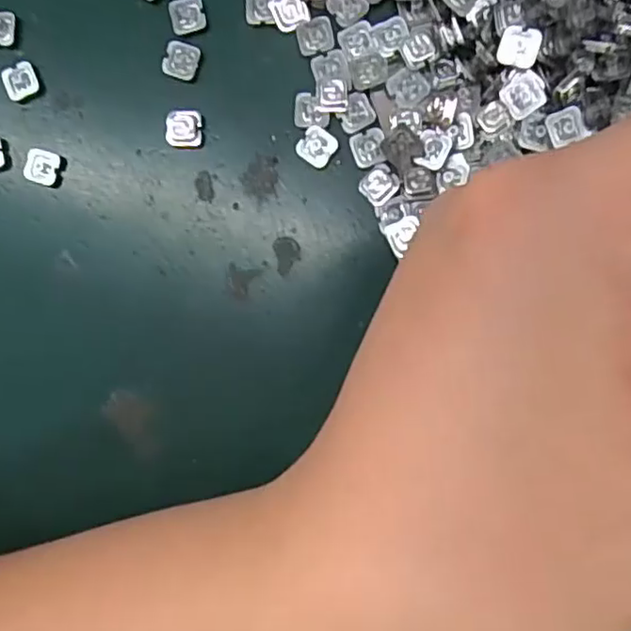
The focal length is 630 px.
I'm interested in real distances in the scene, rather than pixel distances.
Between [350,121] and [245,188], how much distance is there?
0.119 ft

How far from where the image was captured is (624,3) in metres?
0.166

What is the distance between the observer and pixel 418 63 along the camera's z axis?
176mm

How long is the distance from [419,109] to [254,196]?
0.174ft

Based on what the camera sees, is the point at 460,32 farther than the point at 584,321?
Yes

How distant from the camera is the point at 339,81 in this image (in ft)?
0.591

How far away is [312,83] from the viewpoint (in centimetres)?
18.1

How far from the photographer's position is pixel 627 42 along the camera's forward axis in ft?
0.546

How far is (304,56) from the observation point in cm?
18.2

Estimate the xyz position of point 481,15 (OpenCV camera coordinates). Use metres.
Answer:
(0.046, -0.083, 0.174)

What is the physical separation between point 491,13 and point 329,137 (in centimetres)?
5.5

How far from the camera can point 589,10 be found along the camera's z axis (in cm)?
16.7

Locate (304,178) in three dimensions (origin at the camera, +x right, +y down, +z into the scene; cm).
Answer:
(-0.3, -4.0, 18.5)

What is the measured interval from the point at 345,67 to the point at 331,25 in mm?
13

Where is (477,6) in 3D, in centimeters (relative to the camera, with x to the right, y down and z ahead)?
(4.4, -8.5, 17.3)

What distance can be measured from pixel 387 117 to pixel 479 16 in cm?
3.6

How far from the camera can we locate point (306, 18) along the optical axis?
0.182 metres

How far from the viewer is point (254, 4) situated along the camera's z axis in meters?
0.182

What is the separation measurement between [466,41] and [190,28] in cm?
7.9

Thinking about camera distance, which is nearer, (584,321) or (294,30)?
(584,321)
